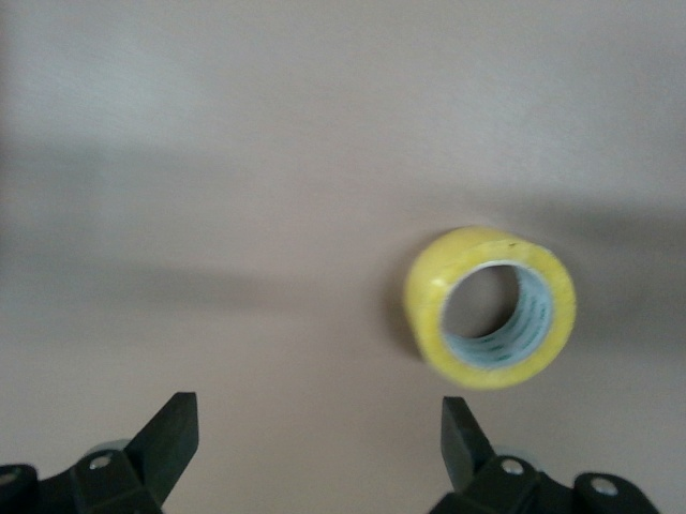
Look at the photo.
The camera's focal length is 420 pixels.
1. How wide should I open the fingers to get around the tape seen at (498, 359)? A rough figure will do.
Something like 12 cm.
